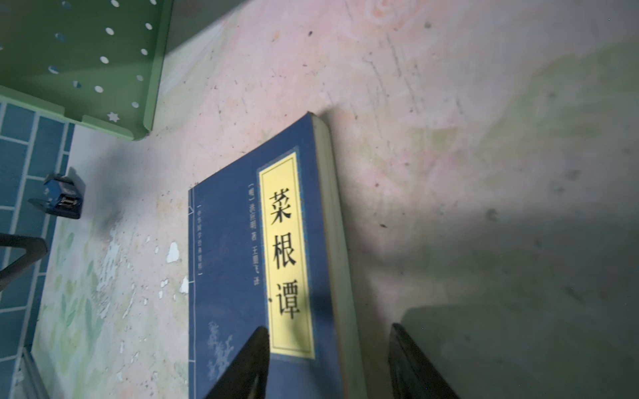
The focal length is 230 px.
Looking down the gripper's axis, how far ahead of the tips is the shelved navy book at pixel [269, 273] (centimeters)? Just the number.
2.7
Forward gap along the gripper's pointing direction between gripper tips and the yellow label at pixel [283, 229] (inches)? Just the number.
1.4
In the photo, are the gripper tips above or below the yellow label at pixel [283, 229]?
below
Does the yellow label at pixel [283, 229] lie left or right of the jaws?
left
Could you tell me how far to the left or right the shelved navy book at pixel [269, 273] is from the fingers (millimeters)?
26 left
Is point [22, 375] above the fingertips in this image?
no
